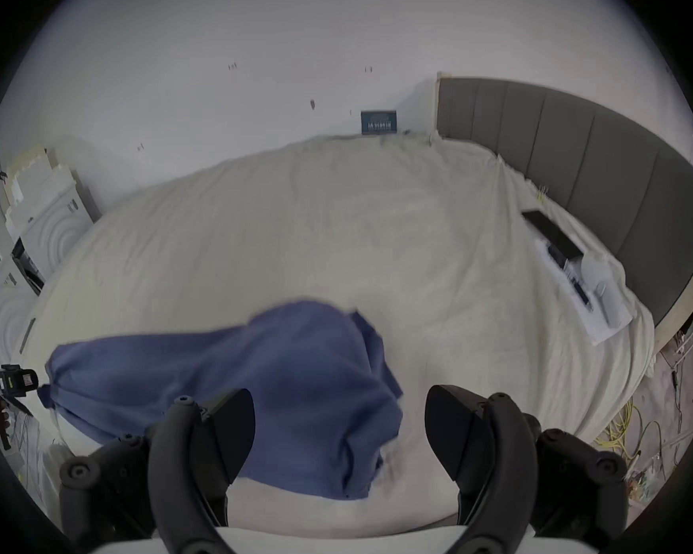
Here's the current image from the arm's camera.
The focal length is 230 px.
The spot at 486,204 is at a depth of 38 centimetres.
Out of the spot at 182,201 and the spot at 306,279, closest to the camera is the spot at 306,279.
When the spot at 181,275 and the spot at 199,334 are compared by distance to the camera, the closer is the spot at 199,334.
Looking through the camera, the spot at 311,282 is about 29 centimetres away.
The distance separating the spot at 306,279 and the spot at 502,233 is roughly 33 centimetres.
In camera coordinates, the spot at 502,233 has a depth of 32 centimetres.
